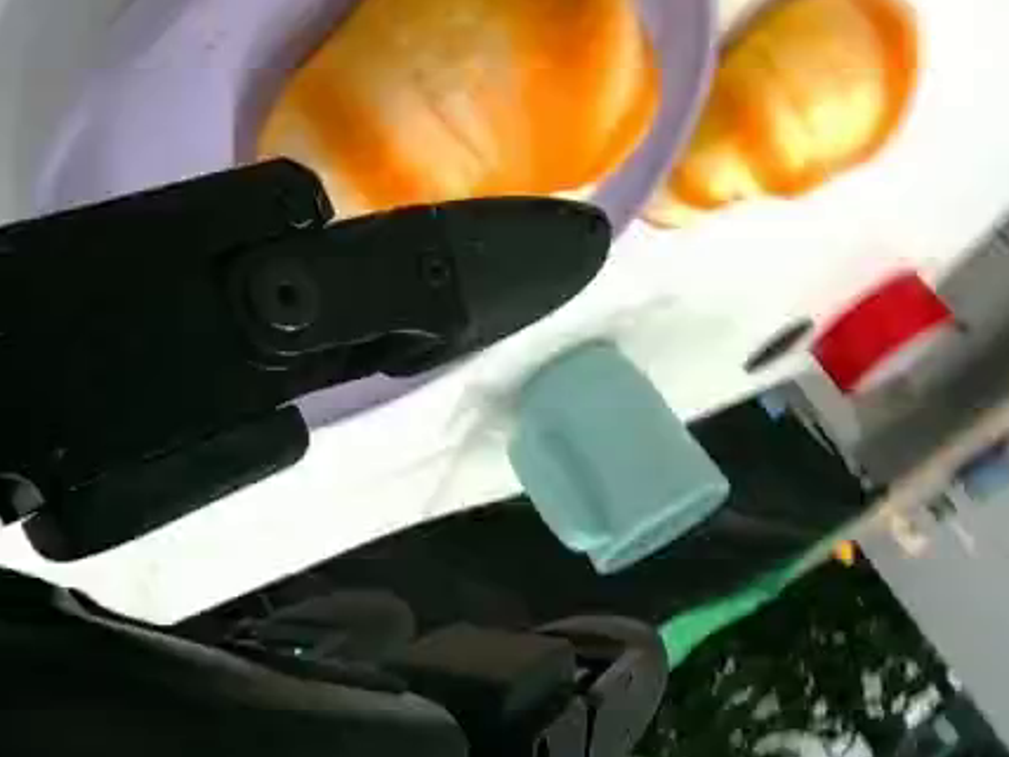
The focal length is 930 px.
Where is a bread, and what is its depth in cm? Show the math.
Pixel: (491, 71)
Endpoints: (288, 82), (647, 45)
Span in the image = sqrt((647 - 288)^2 + (82 - 45)^2) = 361 px
Actual span: about 8.3 cm
Depth = focal length * actual span / span in the image = 930 * 8.3 / 361 = 21.4 cm
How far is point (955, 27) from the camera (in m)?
0.376
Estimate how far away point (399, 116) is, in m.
0.198
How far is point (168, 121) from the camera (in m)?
0.199
